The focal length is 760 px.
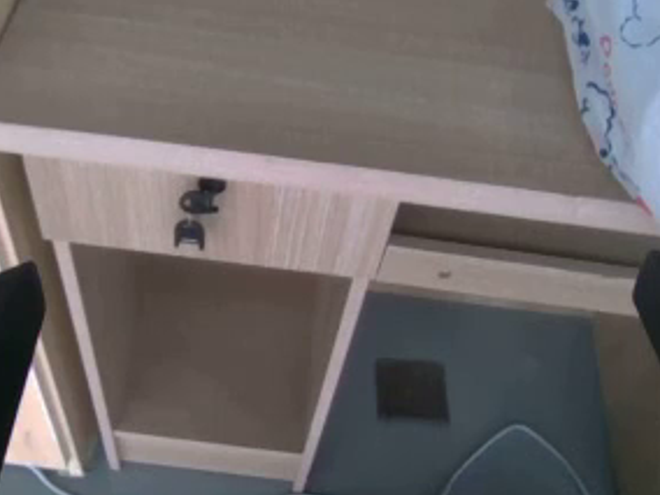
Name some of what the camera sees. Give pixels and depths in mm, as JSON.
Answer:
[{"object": "bag", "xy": [658, 94], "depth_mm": 474}]

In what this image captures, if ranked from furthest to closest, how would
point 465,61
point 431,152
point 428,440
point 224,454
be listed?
point 428,440, point 224,454, point 465,61, point 431,152

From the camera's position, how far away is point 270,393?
1010mm

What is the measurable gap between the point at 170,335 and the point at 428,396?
413mm

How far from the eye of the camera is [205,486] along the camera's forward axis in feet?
3.408

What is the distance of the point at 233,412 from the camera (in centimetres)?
98.5

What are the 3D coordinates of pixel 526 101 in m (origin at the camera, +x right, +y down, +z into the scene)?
(0.148, -0.109, 0.599)

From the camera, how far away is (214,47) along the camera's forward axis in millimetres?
583

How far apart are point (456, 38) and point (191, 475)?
0.709m

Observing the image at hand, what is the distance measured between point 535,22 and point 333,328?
33.8 centimetres

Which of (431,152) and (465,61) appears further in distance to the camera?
(465,61)

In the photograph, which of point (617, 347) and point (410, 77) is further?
point (617, 347)

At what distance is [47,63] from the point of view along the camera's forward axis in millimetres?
543

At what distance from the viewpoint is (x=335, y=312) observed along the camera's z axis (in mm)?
767

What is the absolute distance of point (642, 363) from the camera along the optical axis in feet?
3.690

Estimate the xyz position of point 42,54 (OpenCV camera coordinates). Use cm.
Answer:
(-21.0, -14.0, 54.8)

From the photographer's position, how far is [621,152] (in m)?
0.514

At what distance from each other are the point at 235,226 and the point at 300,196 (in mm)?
62
